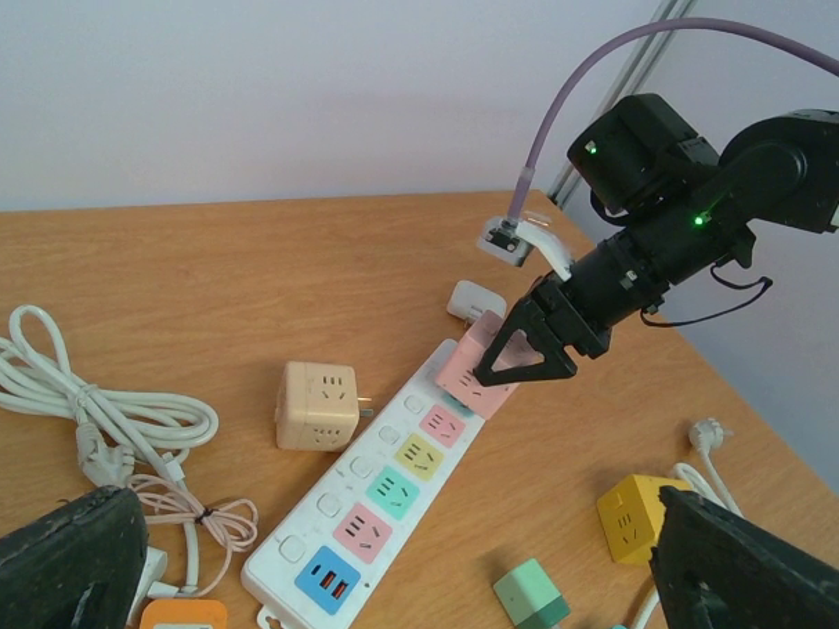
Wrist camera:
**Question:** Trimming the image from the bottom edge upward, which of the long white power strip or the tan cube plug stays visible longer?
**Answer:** The tan cube plug

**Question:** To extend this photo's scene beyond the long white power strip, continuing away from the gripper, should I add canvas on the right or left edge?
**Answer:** Left

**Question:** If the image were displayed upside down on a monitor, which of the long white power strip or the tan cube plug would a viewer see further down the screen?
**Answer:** The tan cube plug

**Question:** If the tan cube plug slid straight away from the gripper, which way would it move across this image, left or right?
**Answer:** Left

